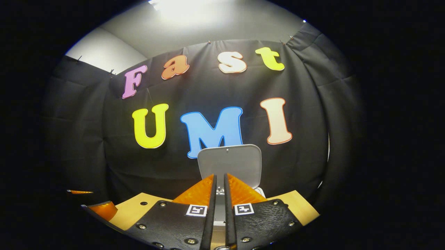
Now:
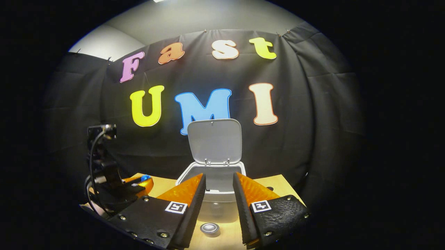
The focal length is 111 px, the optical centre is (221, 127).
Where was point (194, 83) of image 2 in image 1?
[201, 101]
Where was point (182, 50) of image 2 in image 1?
[186, 64]
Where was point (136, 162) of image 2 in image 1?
[140, 183]
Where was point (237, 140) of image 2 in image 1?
[257, 166]
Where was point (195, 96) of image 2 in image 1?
[203, 116]
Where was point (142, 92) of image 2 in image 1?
[145, 110]
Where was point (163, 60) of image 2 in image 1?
[167, 75]
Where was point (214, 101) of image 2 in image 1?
[224, 122]
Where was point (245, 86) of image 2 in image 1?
[256, 103]
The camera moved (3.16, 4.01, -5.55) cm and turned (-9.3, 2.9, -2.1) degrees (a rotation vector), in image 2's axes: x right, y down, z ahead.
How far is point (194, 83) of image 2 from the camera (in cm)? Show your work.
Same point in image 1: (201, 101)
Lens distortion: too large to triangulate
Depth ≈ 62.4 cm
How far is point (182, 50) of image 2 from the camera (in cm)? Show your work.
Same point in image 1: (186, 64)
Lens distortion: too large to triangulate
Depth ≈ 59.1 cm
